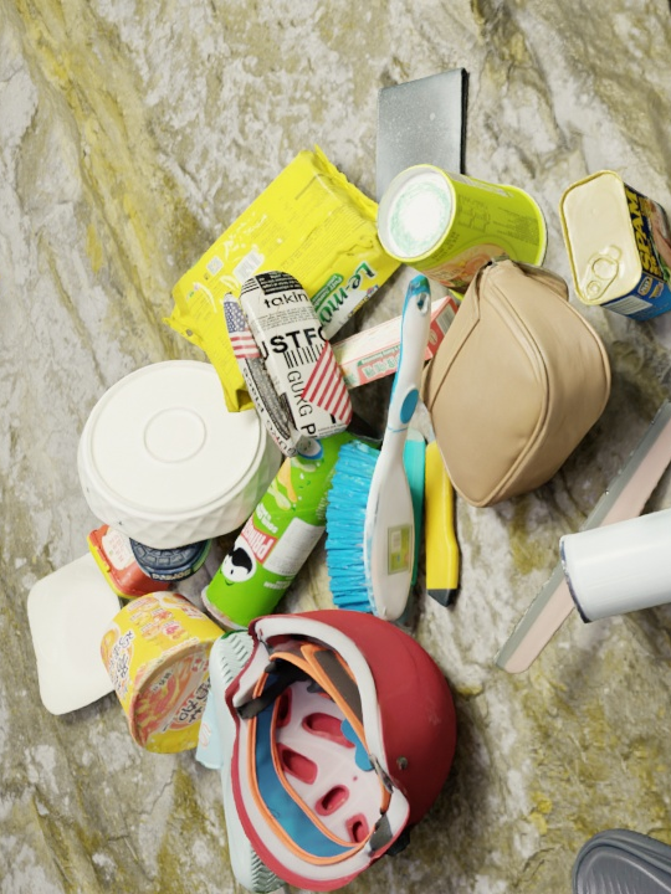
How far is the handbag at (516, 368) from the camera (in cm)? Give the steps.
Opposite edges: (503, 259), (503, 501)
True size across the line of sight ≈ 19.3 cm
Apparent size = 501 − 259 = 242 px
Focal length ≈ 1140 px
Depth = focal length × true size ÷ apparent size = 1140 × 19.3 ÷ 242 = 90.9 cm
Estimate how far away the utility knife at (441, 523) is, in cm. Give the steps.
Opposite edges: (436, 440), (435, 601)
True size across the line of sight ≈ 14.4 cm
Apparent size = √((436 − 435)² + (601 − 440)²) = 161 px
Depth = focal length × true size ÷ apparent size = 1140 × 14.4 ÷ 161 = 102.0 cm
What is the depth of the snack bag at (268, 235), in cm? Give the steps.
Opposite edges: (365, 194), (207, 359)
True size across the line of sight ≈ 22.2 cm
Apparent size = √((365 − 207)² + (359 − 194)²) = 228 px
Depth = focal length × true size ÷ apparent size = 1140 × 22.2 ÷ 228 = 111.0 cm
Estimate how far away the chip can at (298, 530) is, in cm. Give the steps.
Opposite edges: (347, 432), (221, 626)
True size across the line of sight ≈ 22.1 cm
Apparent size = √((347 − 221)² + (626 − 432)²) = 231 px
Depth = focal length × true size ÷ apparent size = 1140 × 22.1 ÷ 231 = 109.1 cm
